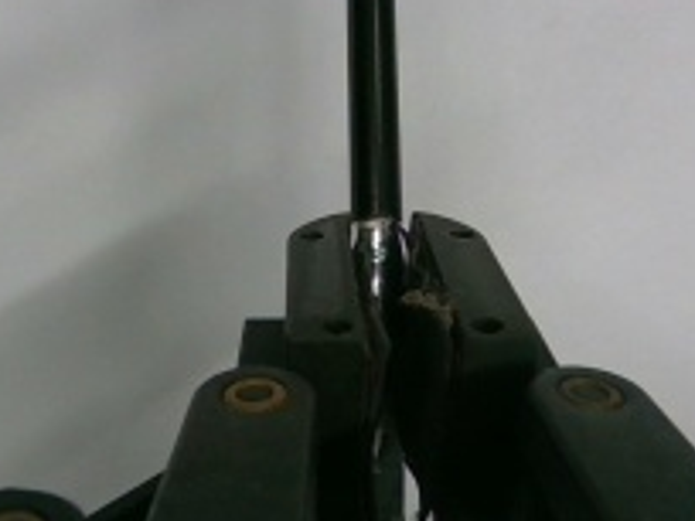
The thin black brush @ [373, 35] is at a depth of 10.3 cm.
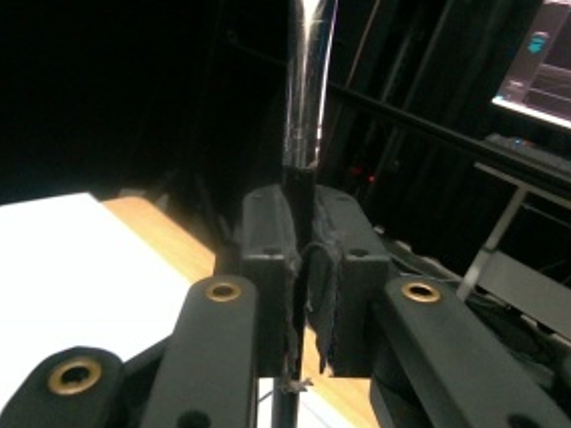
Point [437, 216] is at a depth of 221.1 cm.
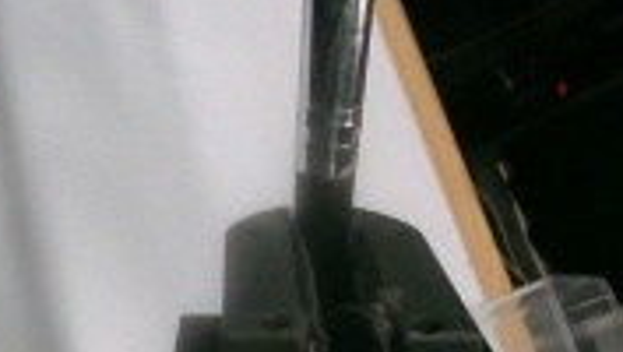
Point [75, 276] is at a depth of 24.1 cm.
